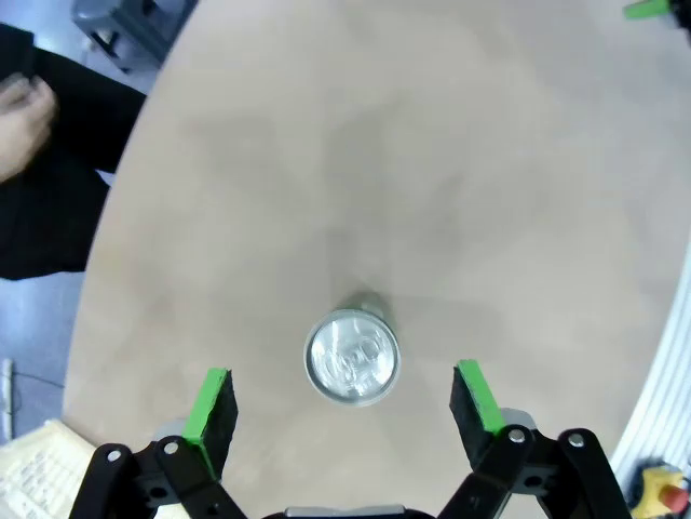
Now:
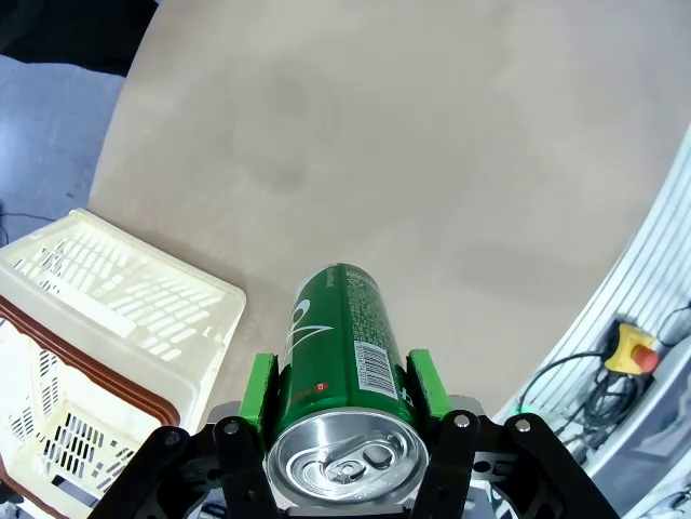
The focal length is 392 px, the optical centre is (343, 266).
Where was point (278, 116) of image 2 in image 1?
[221, 349]
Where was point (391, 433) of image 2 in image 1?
moved
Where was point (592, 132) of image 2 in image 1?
[574, 305]
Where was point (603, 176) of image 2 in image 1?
[594, 350]
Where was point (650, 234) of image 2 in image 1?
[665, 368]
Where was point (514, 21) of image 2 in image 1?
[464, 199]
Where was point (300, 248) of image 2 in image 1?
[263, 478]
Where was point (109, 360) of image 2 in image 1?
out of view
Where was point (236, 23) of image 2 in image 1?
[170, 248]
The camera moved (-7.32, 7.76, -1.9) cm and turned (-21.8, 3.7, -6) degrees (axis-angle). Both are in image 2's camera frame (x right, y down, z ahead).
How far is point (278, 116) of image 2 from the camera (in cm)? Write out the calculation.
Match in image 1: (221, 349)
Lens distortion: too large to triangulate
Depth by eye: about 36.2 cm
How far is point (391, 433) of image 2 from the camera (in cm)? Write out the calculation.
Match in image 1: it moved, so can't triangulate
Depth by eye: about 10.6 cm
